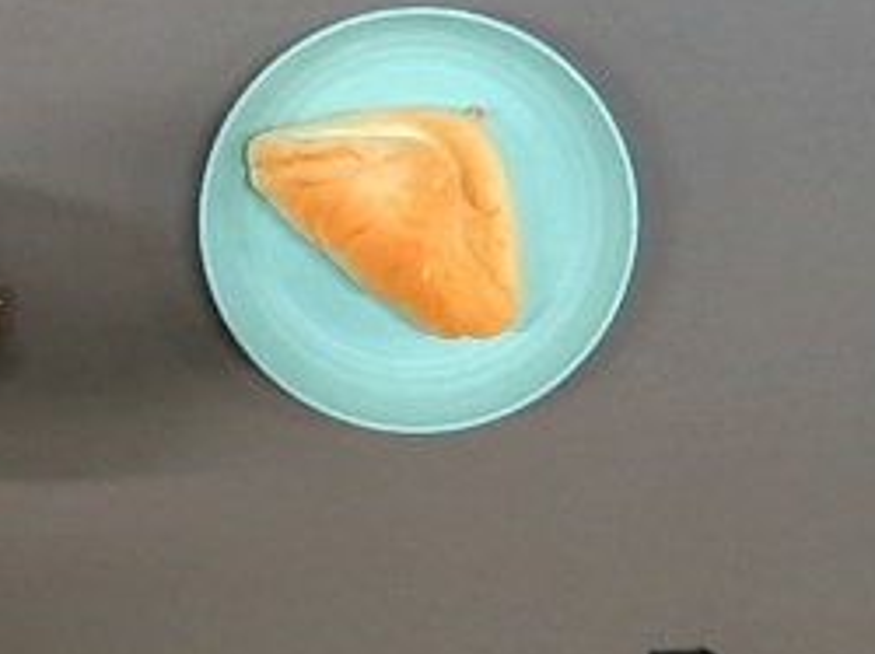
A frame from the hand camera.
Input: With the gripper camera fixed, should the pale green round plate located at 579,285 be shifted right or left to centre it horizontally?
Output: left
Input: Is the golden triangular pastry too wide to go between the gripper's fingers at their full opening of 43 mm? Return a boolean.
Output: True
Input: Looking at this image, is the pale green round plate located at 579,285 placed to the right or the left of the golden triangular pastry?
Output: right
